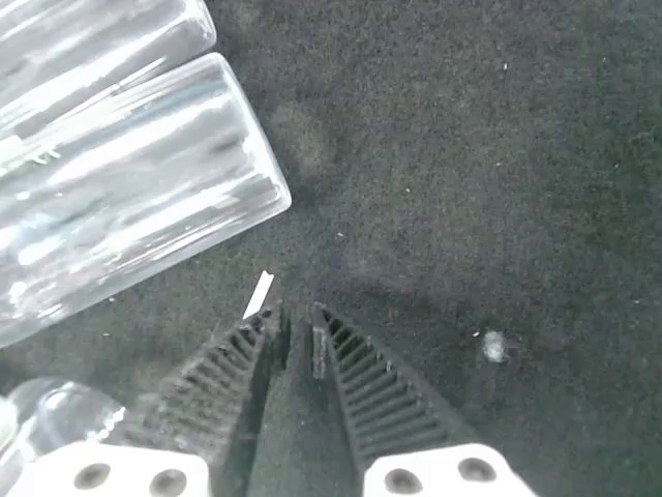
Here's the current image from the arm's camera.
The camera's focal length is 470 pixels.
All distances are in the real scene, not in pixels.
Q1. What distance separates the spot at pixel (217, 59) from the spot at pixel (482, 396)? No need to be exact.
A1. 125 millimeters

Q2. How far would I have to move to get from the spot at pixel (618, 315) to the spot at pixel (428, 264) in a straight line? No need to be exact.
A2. 57 millimeters

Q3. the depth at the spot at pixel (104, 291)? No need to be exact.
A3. 140 millimeters

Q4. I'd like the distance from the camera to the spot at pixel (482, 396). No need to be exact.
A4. 139 millimeters

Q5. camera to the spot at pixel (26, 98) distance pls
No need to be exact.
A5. 139 millimeters

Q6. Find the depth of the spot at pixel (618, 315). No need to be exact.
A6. 139 millimeters

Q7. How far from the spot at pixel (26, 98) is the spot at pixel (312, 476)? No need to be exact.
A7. 139 millimeters

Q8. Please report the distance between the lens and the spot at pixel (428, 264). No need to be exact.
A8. 141 millimeters

